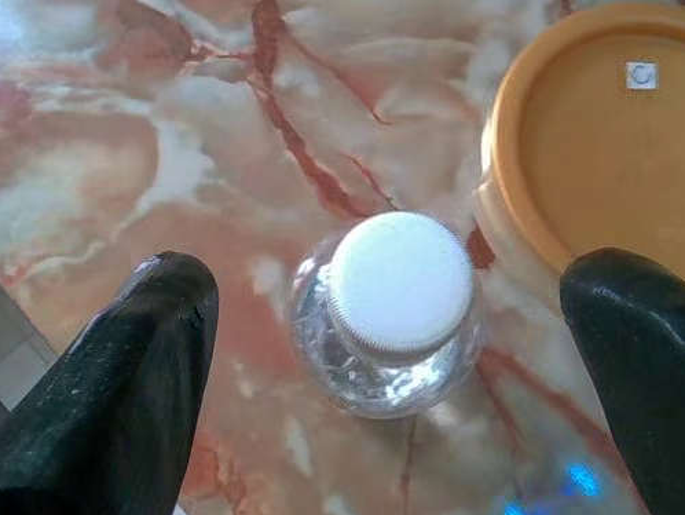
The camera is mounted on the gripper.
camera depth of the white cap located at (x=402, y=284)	0.105m
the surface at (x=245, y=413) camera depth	0.232m
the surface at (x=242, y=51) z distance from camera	0.278m
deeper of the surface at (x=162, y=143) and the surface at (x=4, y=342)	the surface at (x=4, y=342)
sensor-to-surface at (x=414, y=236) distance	0.108m
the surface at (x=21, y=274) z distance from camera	0.249m
